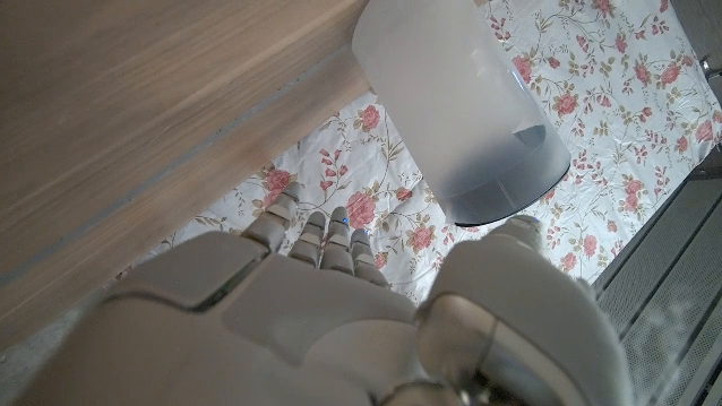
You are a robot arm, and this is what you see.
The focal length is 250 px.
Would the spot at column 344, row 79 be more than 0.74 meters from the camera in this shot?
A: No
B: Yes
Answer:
A
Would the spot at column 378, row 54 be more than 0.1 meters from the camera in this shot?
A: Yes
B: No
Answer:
A
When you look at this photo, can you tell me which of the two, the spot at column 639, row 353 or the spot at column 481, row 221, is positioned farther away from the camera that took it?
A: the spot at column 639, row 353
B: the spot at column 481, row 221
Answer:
A
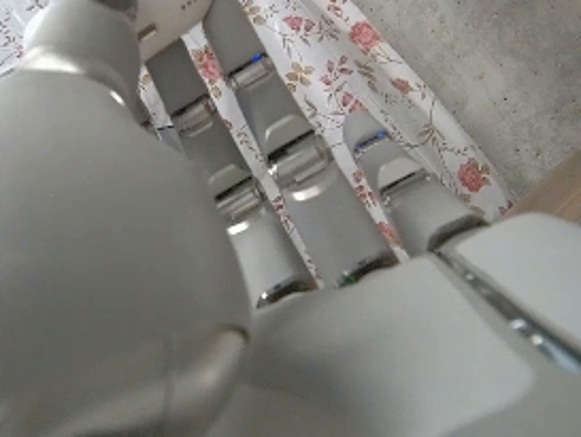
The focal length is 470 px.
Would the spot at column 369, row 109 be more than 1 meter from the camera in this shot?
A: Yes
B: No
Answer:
B
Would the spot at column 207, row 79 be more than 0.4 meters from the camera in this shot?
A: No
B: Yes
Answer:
B
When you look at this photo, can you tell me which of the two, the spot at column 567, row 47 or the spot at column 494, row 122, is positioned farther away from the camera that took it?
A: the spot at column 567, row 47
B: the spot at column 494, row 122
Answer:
B
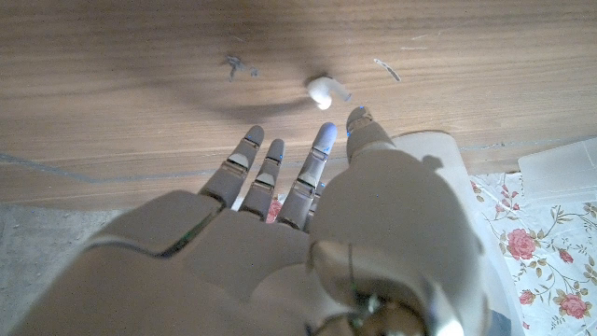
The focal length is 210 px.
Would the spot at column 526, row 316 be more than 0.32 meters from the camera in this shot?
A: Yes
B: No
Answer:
A
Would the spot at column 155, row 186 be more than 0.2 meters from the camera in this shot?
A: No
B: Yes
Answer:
B
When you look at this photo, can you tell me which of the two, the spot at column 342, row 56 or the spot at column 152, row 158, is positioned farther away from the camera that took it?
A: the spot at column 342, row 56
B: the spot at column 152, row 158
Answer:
B
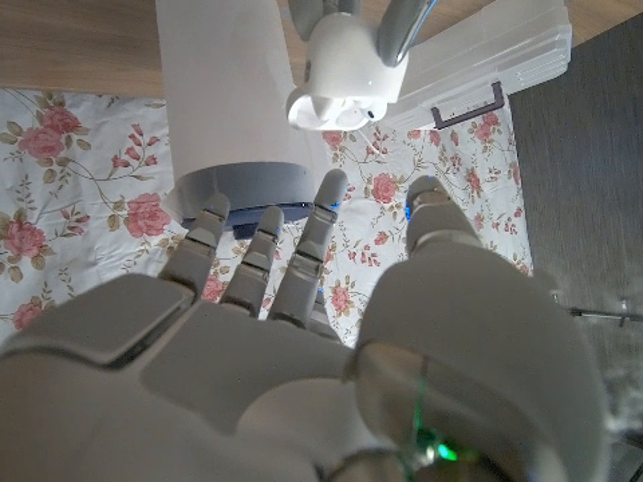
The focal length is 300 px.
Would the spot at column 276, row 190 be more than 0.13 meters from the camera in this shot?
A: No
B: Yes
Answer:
B
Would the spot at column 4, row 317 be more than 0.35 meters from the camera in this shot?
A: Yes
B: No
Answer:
A
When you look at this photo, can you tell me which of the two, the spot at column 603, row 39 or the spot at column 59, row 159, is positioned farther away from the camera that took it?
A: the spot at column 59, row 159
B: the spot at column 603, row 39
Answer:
B
